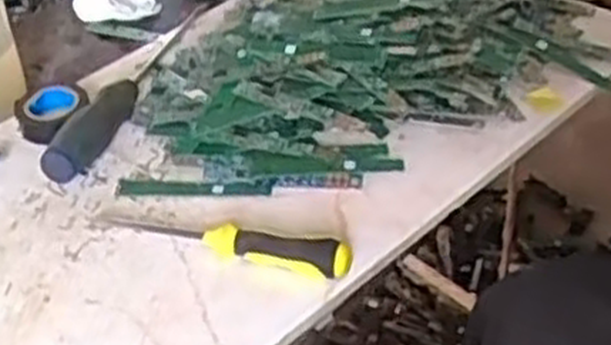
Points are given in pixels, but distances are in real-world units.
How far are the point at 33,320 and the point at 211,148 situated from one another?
16.4 centimetres

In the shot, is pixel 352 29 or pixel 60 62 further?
pixel 60 62

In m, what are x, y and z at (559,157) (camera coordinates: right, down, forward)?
(0.292, -0.017, 1.160)

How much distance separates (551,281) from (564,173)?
675mm

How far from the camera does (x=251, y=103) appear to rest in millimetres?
642

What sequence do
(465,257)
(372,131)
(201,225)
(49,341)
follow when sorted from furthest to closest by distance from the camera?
1. (465,257)
2. (372,131)
3. (201,225)
4. (49,341)

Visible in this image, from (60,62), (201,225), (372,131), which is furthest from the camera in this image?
(60,62)

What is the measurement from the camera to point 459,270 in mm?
1053

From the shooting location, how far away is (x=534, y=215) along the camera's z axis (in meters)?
1.123

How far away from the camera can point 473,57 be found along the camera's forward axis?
661mm

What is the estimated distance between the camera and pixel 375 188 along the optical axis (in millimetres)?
602

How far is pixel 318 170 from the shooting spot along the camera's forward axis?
0.611 meters

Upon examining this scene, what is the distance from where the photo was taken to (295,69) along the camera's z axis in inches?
25.69

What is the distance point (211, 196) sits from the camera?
0.608 meters

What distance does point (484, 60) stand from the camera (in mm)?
662

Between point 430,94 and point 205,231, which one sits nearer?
point 205,231

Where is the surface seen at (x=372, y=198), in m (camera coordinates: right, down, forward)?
(0.040, 0.016, 0.597)

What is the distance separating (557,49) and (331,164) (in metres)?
0.184

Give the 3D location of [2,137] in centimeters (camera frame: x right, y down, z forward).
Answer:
(-20.9, -2.4, 66.3)

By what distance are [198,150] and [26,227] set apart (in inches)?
4.71

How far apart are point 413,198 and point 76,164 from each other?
209 millimetres

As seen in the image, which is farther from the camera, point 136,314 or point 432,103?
point 432,103

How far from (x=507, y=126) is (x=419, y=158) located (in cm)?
6.2
